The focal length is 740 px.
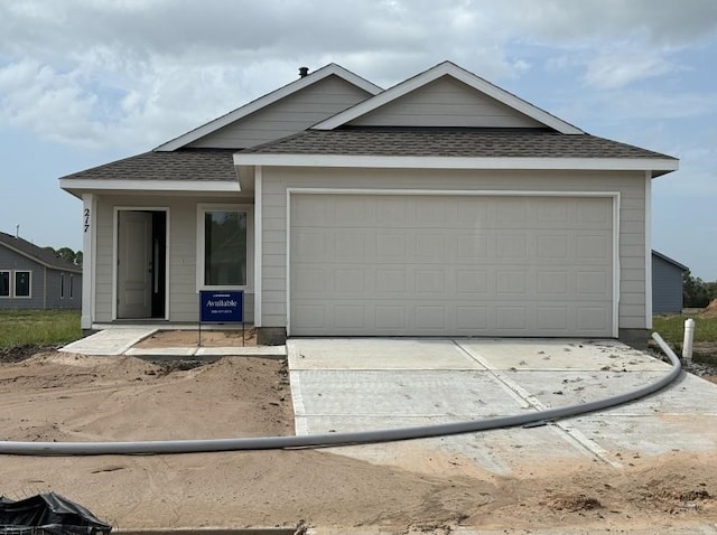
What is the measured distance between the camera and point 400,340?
11812 millimetres

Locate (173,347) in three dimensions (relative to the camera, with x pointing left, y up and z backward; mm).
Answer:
(2869, -1240, -11414)

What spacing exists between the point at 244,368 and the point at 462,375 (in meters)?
2.80

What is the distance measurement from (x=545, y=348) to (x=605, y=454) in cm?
520

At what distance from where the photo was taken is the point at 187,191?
1420 cm

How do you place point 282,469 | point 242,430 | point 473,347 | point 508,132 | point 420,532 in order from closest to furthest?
point 420,532 < point 282,469 < point 242,430 < point 473,347 < point 508,132

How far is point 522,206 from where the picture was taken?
1223 centimetres

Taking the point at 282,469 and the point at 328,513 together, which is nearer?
the point at 328,513

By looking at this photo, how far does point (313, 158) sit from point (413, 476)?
709 cm

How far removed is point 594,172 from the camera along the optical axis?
477 inches

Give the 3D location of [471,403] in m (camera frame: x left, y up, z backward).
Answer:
(-1.21, -1.47, -7.96)

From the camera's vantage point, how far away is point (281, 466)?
19.0 feet

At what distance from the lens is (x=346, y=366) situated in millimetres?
9758

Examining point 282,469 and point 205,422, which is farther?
point 205,422

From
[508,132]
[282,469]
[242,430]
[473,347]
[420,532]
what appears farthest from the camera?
[508,132]

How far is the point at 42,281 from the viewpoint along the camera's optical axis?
39.6m

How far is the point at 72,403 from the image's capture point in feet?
25.9

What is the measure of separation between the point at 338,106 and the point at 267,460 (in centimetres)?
1207

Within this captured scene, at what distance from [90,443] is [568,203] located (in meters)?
8.77

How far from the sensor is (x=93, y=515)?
4.46 m

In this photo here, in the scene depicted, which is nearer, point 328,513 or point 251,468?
point 328,513

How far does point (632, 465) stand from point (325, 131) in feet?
29.4

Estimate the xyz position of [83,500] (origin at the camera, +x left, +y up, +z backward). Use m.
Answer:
(1.85, -1.57, -4.95)
